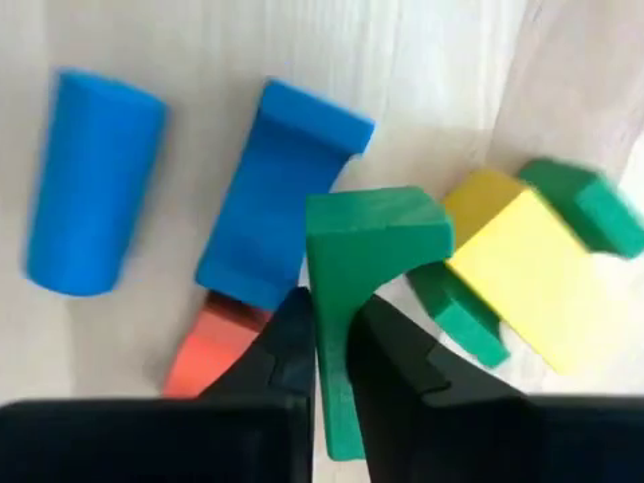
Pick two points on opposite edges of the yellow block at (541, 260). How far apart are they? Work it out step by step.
Real size ≈ 3.0 cm
Edges: (494, 308), (571, 231)
Size in the image = √((571 − 494)² + (308 − 231)²) = 109 px
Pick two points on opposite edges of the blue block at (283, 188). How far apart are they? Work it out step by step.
Real size ≈ 6.0 cm
Edges: (237, 299), (322, 100)
Size in the image = √((322 − 237)² + (299 − 100)²) = 216 px
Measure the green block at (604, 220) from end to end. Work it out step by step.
Real size ≈ 3.7 cm
Edges: (544, 158), (638, 254)
Size in the image = √((638 − 544)² + (254 − 158)²) = 134 px
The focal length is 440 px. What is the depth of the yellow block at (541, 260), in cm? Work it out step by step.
Distance from the camera = focal length × real size ÷ size in the image = 440 × 3.0 ÷ 109 = 12.1 cm
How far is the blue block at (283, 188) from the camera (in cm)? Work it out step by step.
Distance from the camera = focal length × real size ÷ size in the image = 440 × 6.0 ÷ 216 = 12.2 cm
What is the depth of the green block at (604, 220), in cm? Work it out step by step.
Distance from the camera = focal length × real size ÷ size in the image = 440 × 3.7 ÷ 134 = 12.1 cm
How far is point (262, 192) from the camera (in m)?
0.13
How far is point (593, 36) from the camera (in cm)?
13.0
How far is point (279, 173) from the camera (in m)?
0.12
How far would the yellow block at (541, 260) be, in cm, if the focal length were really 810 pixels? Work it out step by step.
Distance from the camera = focal length × real size ÷ size in the image = 810 × 3.0 ÷ 109 = 22.3 cm
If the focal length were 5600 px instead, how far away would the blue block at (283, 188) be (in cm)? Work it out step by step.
Distance from the camera = focal length × real size ÷ size in the image = 5600 × 6.0 ÷ 216 = 155.6 cm
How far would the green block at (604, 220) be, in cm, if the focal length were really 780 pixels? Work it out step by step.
Distance from the camera = focal length × real size ÷ size in the image = 780 × 3.7 ÷ 134 = 21.5 cm
